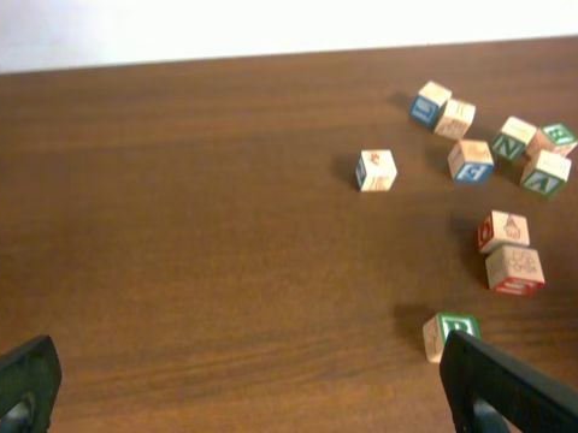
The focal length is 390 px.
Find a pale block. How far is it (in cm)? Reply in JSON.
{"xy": [376, 167], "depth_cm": 38.6}
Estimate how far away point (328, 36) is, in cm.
52.5
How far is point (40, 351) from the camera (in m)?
0.088
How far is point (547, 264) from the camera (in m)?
0.364
